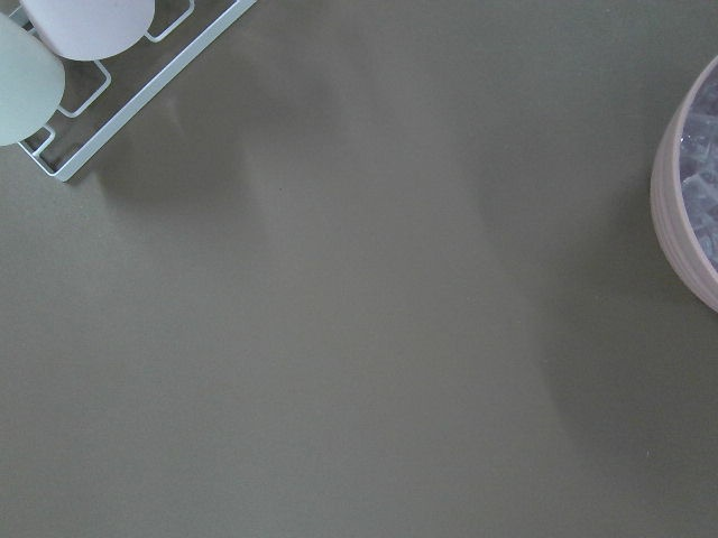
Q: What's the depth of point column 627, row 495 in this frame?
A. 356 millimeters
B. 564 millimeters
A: A
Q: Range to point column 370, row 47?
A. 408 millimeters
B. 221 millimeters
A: A
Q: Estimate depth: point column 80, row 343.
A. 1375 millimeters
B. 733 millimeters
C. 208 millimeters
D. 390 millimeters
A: D
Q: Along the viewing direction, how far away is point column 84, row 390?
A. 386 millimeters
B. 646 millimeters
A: A
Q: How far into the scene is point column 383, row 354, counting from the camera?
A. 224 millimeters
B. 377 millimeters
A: B
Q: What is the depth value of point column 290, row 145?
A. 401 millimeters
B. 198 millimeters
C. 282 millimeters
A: A
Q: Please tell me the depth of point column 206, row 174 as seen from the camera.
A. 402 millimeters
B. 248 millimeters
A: A
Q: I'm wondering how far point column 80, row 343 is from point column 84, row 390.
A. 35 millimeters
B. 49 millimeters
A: A
